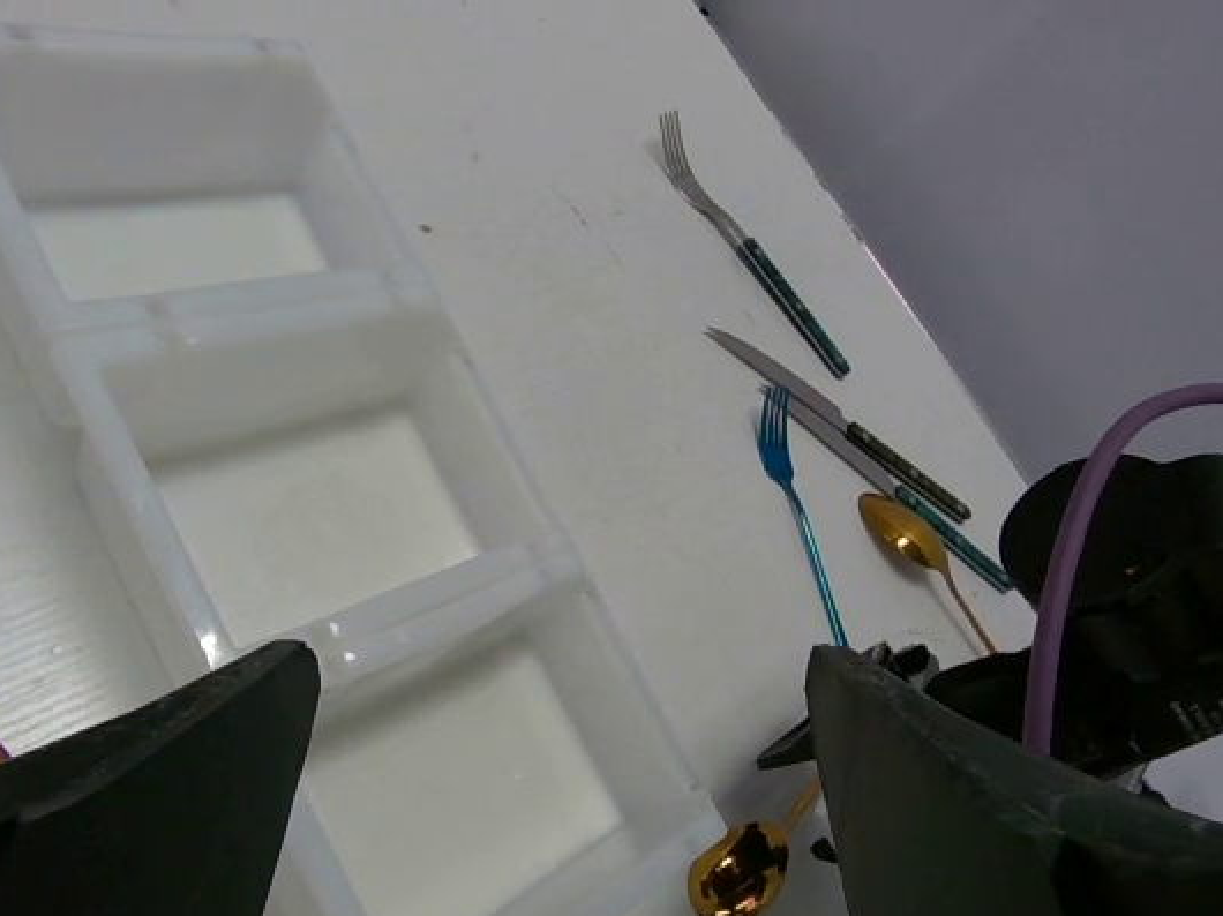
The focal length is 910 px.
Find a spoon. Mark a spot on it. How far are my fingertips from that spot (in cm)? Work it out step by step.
Where the fingertips would meet: pixel (556, 664), depth ≈ 14.9 cm
Spoon: pixel (737, 875), depth ≈ 41.8 cm
Ahead = object depth - fingertip depth = 41.8 - 14.9 = 26.9 cm
Right of the fingertips ≈ 7.4 cm
Down from the fingertips ≈ 12.8 cm
Straight-line distance = √(ahead² + right² + down²) = √(26.9² + 7.4² + 12.8²) = 30.7 cm
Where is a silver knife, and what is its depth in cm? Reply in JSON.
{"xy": [758, 358], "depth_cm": 58.5}
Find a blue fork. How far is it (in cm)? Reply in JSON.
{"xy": [774, 448], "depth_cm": 55.7}
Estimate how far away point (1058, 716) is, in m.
0.320
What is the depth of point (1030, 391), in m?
0.756
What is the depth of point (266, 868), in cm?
13.0
